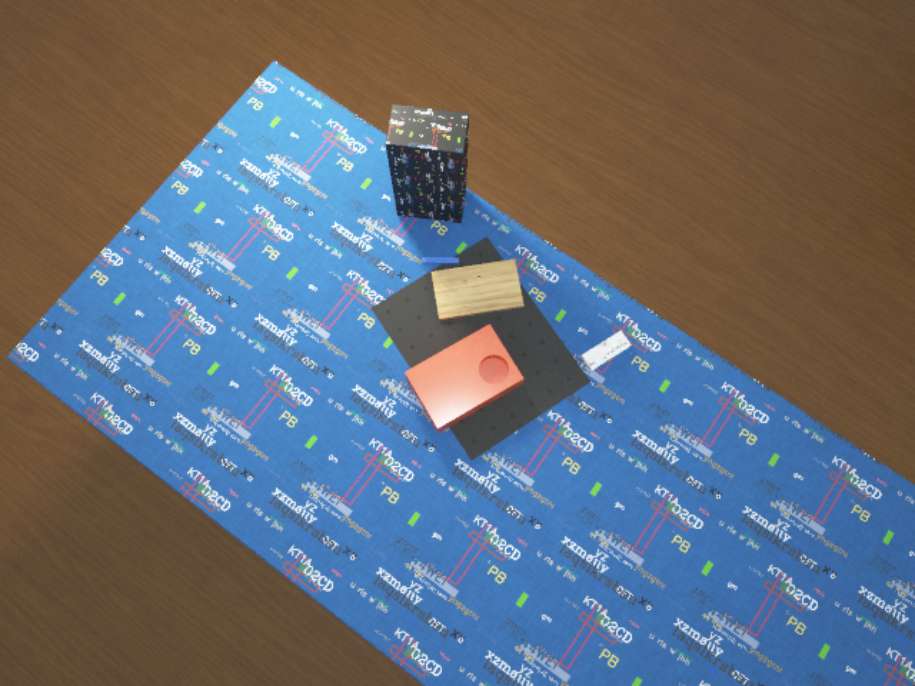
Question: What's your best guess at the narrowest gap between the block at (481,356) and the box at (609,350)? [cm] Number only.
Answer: 10.5

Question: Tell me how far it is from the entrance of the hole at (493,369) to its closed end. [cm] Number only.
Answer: 2.2

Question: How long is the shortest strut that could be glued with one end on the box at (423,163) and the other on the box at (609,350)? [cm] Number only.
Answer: 29.7

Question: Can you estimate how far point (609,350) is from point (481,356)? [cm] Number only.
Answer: 20.8

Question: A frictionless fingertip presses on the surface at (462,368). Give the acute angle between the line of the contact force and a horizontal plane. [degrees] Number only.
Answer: 90

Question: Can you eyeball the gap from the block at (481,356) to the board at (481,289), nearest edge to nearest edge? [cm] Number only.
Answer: 3.2

